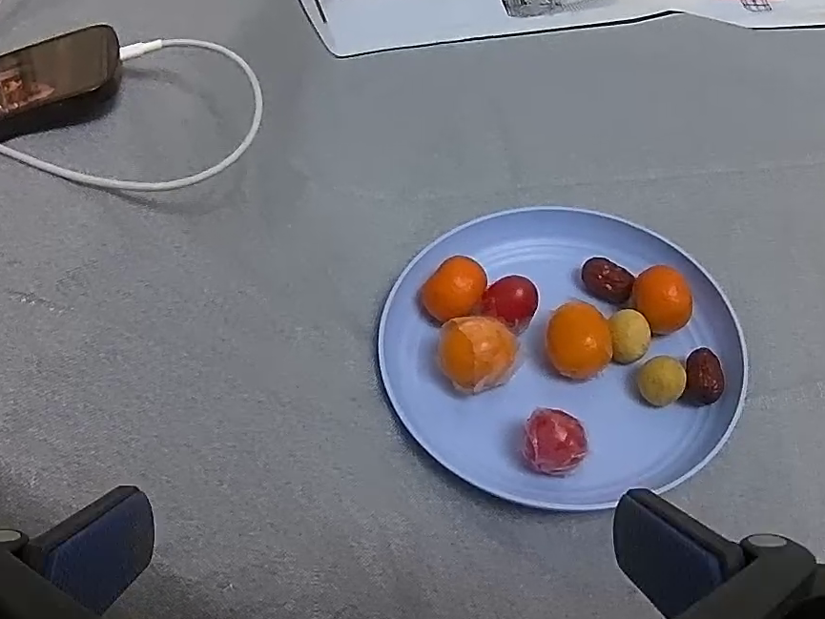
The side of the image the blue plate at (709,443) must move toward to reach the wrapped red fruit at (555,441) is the left.
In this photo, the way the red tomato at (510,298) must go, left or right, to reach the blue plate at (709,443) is right.
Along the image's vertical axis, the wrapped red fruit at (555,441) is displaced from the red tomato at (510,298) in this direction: down.
